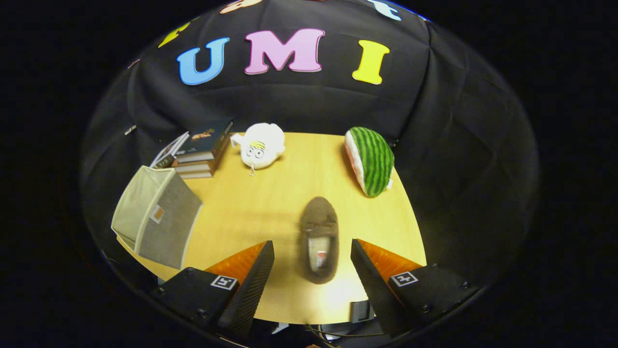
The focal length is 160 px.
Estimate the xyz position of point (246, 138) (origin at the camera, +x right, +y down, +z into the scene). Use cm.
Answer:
(-23.0, -16.3, 49.2)

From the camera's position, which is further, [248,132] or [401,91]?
[401,91]

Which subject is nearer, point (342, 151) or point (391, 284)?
point (391, 284)

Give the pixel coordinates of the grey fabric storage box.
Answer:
[157,217]

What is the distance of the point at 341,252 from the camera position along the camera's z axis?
0.33 metres

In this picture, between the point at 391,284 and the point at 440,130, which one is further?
the point at 440,130

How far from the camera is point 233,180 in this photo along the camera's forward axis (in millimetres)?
488

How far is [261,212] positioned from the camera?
403 mm

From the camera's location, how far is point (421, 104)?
657 mm

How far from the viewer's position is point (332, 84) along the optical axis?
2.083ft

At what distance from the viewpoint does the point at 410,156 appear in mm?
851

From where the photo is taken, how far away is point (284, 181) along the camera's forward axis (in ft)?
1.62

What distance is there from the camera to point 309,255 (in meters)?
0.30

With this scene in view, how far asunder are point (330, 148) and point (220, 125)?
1.545 feet

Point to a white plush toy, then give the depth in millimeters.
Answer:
[260, 145], 481 millimeters

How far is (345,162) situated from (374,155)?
16.2 centimetres

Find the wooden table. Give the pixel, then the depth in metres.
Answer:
[270,203], 0.428 metres

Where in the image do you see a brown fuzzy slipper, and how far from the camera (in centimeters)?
(318, 239), 31.1 centimeters

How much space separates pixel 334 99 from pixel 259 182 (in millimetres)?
598

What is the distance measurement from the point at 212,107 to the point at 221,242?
78.6 centimetres

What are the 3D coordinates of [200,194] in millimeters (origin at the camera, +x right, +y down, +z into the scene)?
(-381, 55, 432)

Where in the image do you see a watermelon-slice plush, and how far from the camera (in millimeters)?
(370, 159), 423 millimeters
